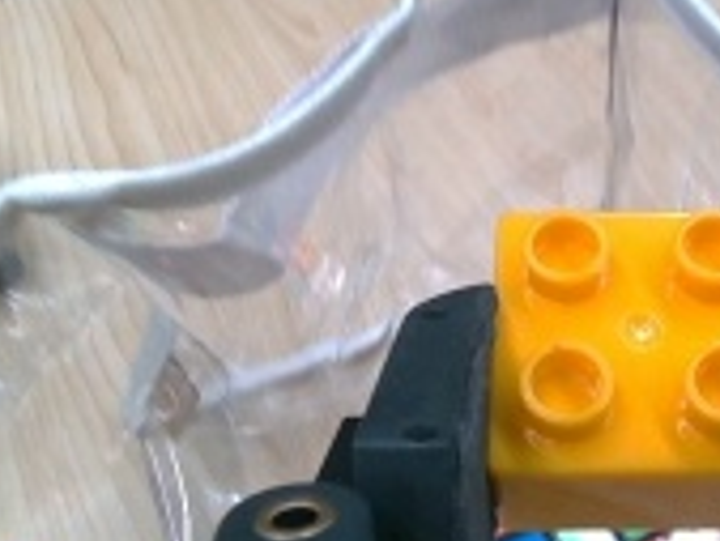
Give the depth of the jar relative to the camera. There isn't a jar in this view.
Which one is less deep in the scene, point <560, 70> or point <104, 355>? point <104, 355>
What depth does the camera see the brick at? Its depth is about 9.5 cm.
